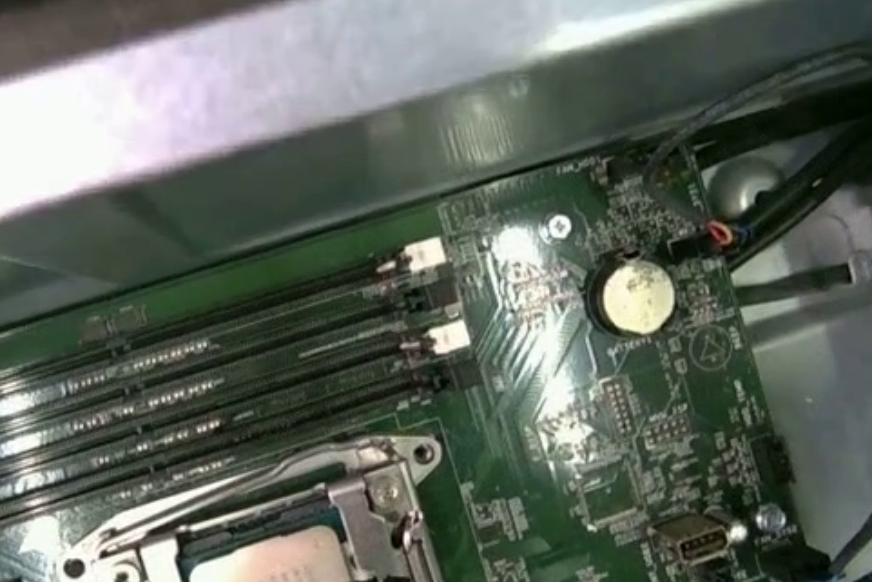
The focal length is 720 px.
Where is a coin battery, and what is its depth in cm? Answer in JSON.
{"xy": [631, 294], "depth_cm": 18.7}
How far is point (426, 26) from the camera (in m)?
0.038
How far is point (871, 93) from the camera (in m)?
0.210
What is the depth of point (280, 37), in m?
0.037
